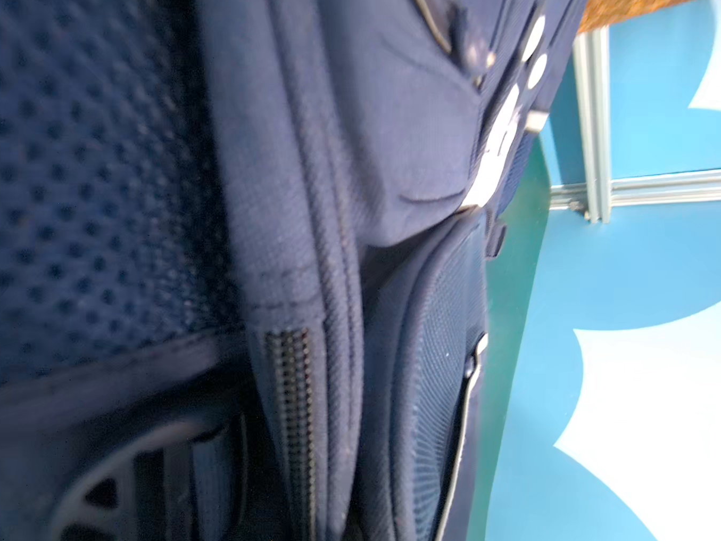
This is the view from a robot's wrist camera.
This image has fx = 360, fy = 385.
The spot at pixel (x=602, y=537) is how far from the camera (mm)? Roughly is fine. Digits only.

556

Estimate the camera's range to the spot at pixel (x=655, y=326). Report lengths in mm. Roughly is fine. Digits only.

604

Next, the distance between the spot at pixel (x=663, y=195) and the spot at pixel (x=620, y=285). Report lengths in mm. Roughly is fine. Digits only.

151

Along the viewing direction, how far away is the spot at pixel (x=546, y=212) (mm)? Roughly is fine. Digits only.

699

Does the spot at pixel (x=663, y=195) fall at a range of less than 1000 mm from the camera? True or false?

true

